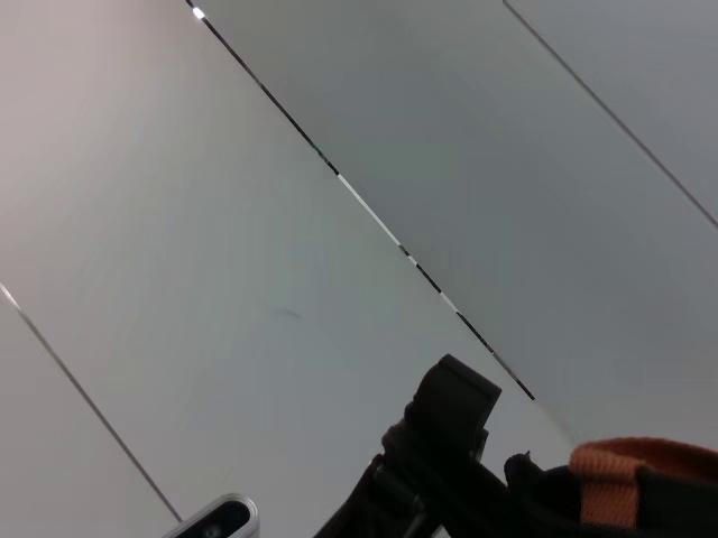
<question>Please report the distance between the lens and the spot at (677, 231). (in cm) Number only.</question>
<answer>55.2</answer>
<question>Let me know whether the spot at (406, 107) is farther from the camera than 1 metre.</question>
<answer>No.</answer>
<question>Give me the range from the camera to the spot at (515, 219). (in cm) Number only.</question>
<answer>67.7</answer>
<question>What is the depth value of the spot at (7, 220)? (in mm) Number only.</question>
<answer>788</answer>
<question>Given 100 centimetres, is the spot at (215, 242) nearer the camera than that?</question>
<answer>Yes.</answer>
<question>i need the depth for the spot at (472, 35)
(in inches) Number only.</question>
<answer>23.1</answer>
